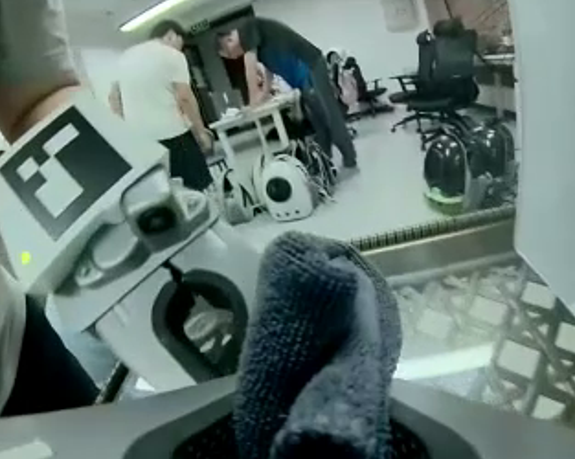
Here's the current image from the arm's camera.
[INFO] pixel (x=463, y=384) depth: 5.1 inches
[INFO] closer to viewer pixel (x=469, y=335) vs pixel (x=124, y=223): pixel (x=124, y=223)
[INFO] Euclidean pixel (x=484, y=142)–pixel (x=544, y=270): 61.8 inches
[INFO] pixel (x=465, y=173) z distance from camera: 49.2 inches
[INFO] depth to pixel (x=484, y=142): 50.6 inches
[INFO] real distance pixel (x=63, y=265) to pixel (x=124, y=223): 1.4 inches
[INFO] 3D dist pixel (x=463, y=384) to pixel (x=465, y=173): 56.8 inches
[INFO] depth of pixel (x=544, y=270): 5.1 inches
